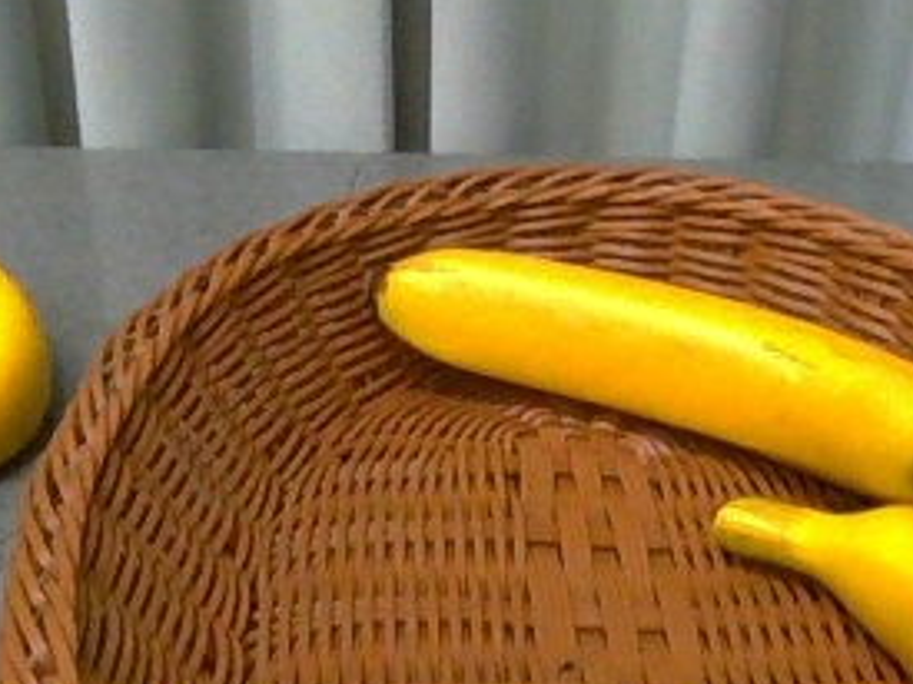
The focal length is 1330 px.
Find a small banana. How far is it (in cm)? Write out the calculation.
Pixel: (748, 376)
Edges: (677, 428), (718, 298)
Size in the image = sqrt((718 - 677)**2 + (428 - 298)**2) = 136 px
True size ~ 3.9 cm
Depth = focal length * true size / size in the image = 1330 * 3.9 / 136 = 38.1 cm
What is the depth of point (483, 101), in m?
0.63
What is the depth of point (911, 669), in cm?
29.8
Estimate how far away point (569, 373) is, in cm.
38.7
